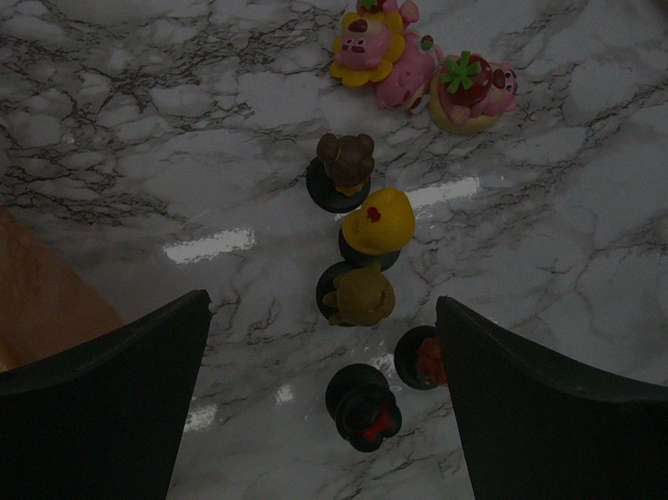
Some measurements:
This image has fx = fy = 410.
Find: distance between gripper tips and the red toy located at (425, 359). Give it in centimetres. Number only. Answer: 13.7
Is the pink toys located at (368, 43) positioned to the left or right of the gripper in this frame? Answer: right
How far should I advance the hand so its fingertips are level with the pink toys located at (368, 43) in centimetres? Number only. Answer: 19.8
